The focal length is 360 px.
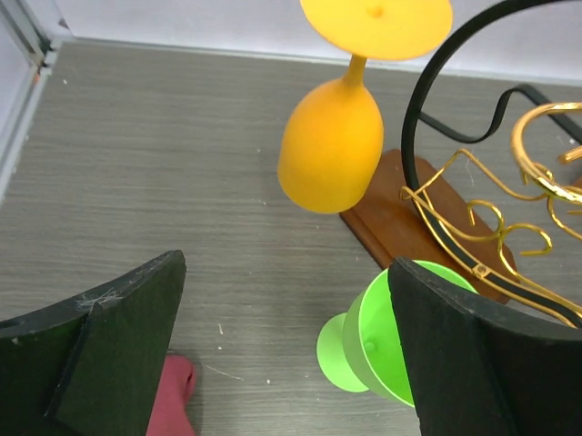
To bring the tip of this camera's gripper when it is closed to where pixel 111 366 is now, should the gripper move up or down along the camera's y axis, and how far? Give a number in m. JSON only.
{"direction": "down", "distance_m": 0.020}

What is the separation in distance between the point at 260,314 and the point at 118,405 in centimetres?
27.0

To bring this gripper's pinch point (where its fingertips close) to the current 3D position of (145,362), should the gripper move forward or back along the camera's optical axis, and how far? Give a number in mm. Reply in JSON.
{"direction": "back", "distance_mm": 40}

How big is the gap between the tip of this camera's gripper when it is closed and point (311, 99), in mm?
138

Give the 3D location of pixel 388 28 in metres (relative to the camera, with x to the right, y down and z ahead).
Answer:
(0.046, -0.090, 0.167)

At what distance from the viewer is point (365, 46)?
0.16 m

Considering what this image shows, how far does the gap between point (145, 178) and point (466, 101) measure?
446 millimetres

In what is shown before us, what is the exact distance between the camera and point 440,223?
1.266ft

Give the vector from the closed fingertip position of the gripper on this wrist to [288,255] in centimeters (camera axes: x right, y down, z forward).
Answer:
(0.0, 2.2, 23.6)

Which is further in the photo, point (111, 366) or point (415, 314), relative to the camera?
point (415, 314)

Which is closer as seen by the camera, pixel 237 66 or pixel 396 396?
pixel 396 396

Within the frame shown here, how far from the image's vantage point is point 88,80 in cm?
45.5

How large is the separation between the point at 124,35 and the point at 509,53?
21.93 inches

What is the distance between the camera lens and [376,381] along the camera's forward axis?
195 mm

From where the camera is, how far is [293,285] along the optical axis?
37.3 centimetres

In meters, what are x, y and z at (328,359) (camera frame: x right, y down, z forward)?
(0.036, 0.136, 0.345)

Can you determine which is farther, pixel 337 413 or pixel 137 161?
pixel 137 161

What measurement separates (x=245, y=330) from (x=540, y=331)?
309 mm

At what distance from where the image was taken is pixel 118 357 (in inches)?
3.62

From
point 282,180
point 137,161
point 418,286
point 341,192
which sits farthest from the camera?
point 137,161

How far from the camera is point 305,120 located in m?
0.25

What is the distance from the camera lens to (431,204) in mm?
400

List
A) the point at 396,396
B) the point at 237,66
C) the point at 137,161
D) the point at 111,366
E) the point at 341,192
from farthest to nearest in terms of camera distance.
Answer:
the point at 237,66 → the point at 137,161 → the point at 341,192 → the point at 396,396 → the point at 111,366

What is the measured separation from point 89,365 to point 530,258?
1.533 feet

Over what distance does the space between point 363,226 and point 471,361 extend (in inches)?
12.54

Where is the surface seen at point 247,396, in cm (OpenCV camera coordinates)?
(-4.0, 16.4, 32.7)

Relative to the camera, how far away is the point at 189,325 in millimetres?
347
